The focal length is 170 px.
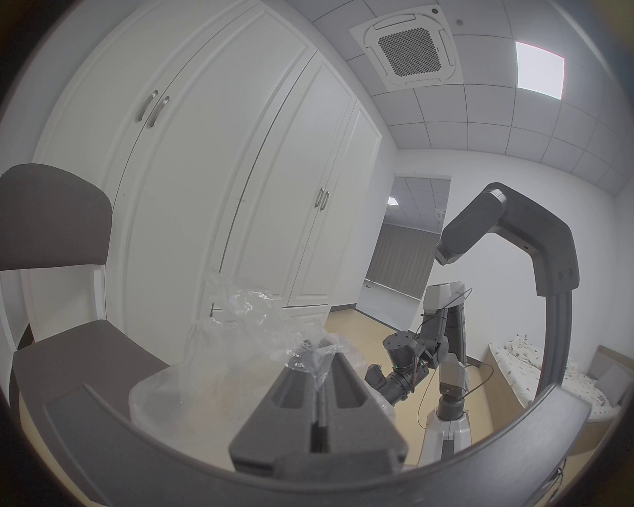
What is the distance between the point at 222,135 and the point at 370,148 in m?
0.988

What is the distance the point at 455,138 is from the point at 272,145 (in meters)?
2.737

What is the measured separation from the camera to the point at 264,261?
28.66 inches

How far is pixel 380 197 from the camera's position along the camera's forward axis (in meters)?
2.518

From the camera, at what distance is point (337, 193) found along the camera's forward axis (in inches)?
37.47

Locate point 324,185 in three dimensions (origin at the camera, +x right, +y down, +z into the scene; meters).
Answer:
(0.043, -0.364, 0.860)

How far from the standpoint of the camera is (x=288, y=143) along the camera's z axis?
646mm

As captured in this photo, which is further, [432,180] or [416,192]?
[416,192]

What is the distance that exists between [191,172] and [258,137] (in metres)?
0.279

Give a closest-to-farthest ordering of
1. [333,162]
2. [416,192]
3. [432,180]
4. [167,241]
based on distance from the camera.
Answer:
1. [167,241]
2. [333,162]
3. [432,180]
4. [416,192]

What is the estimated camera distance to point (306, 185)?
2.565ft

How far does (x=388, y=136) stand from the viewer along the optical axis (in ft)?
7.553

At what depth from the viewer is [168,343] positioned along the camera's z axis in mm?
484

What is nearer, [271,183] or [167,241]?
[167,241]

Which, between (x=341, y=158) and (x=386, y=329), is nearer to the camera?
(x=341, y=158)

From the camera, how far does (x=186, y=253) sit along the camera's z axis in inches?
19.32

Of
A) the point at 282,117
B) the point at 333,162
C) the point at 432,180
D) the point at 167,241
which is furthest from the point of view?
the point at 432,180

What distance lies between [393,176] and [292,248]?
271.8 centimetres

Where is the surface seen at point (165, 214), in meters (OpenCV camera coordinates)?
(-0.466, -0.124, 0.414)

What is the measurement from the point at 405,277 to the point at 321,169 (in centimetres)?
421.1

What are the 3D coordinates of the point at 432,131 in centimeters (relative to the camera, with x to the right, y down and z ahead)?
(168.4, -179.0, 185.5)

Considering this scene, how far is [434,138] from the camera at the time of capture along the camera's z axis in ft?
6.398

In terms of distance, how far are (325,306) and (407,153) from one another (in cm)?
292.3
